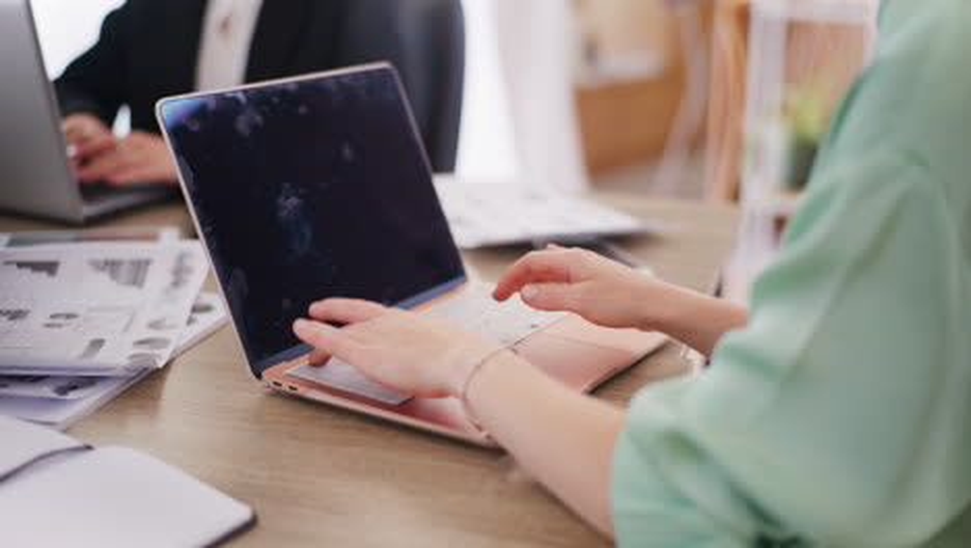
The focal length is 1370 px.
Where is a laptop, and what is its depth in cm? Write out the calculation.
Position in the image: (349, 239)
Edges: (171, 98), (590, 389)
Size in pixels = √((590 − 171)² + (389 − 98)²) = 510 px
Actual size ≈ 36.4 cm
Depth = focal length × actual size / size in pixels = 1370 × 36.4 / 510 = 97.8 cm
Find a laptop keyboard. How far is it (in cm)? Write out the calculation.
Position in the image: (455, 312)
Edges: (291, 374), (563, 312)
Size in pixels = √((563 − 291)² + (374 − 312)²) = 279 px
Actual size ≈ 20.6 cm
Depth = focal length × actual size / size in pixels = 1370 × 20.6 / 279 = 101.2 cm
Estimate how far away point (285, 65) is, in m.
1.449
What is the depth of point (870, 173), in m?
0.684
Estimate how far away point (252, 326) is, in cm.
91.8
